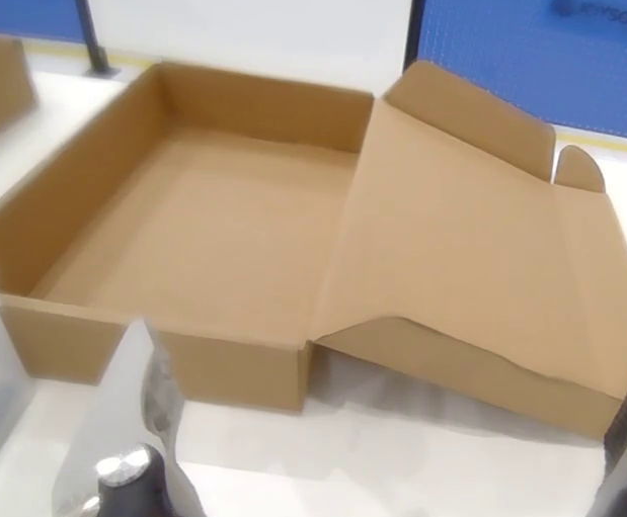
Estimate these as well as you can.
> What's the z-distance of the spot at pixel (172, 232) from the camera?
That's 42.8 cm.
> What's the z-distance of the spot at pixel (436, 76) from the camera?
That's 47.2 cm.
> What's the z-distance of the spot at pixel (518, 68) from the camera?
That's 214.5 cm.
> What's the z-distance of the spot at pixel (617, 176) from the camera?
That's 51.7 cm.
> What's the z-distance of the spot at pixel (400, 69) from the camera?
That's 229.8 cm.
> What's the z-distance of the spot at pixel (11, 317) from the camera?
That's 28.9 cm.
